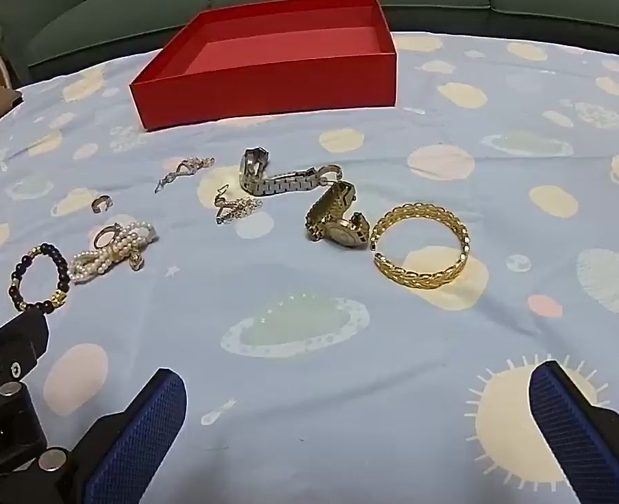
By how much does the camera's distance to the point at [46, 307] exceed its distance to the point at [520, 485]?
Answer:
9.9cm.
By how much does the camera's distance to the point at [13, 266] exceed its distance to the point at [22, 337]?
Answer:
14.9cm.
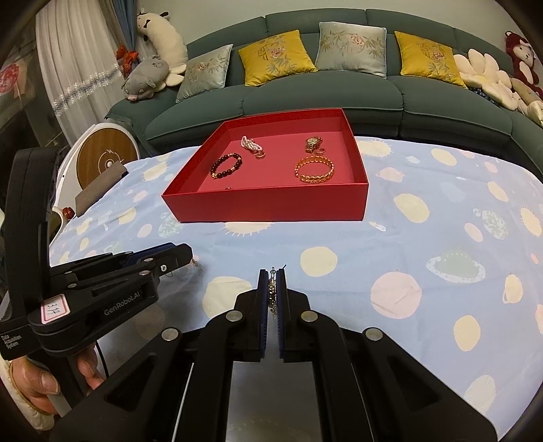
By how much does the camera's distance to the point at [429, 168] exceed its distance to the point at [239, 322]?
Answer:
16.9cm.
By how much does the camera's distance to the point at [244, 149] exceed its distance to the point at [306, 238]?
Answer:
17.3cm.
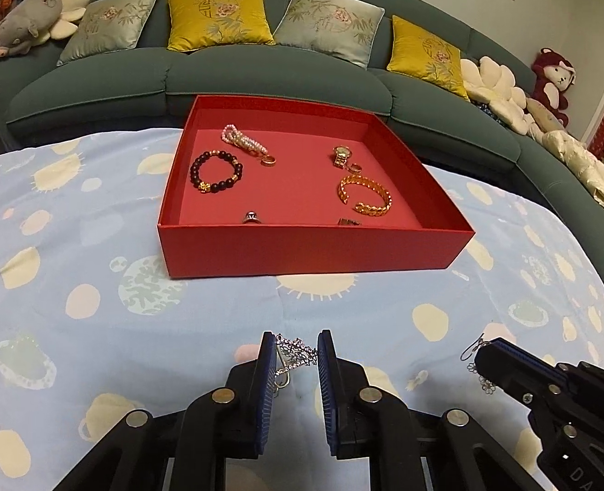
By how much does the camera's distance to the point at [330, 90] exceed its distance to the point at [298, 293]?
Answer:
57.6cm.
By how much does the camera's distance to the point at [101, 228] exceed its distance to the point at [142, 455]?
Answer:
15.0cm.
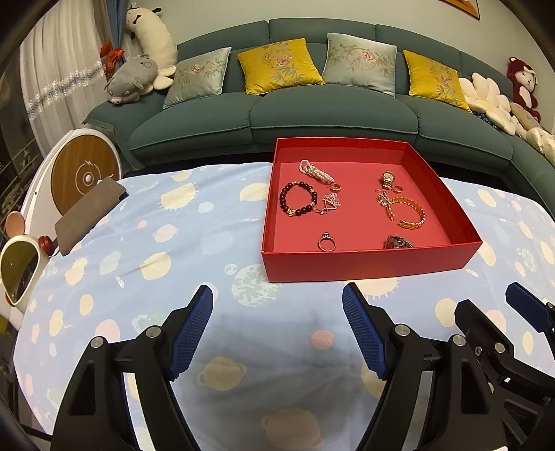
By how much does the camera's distance to the point at [216, 82] exceed its distance to the point at [216, 412]?
Answer:
83.6cm.
By how much does the camera's distance to the point at [352, 145] exceed its distance to the point at [195, 337]?
Answer:
25.1cm.
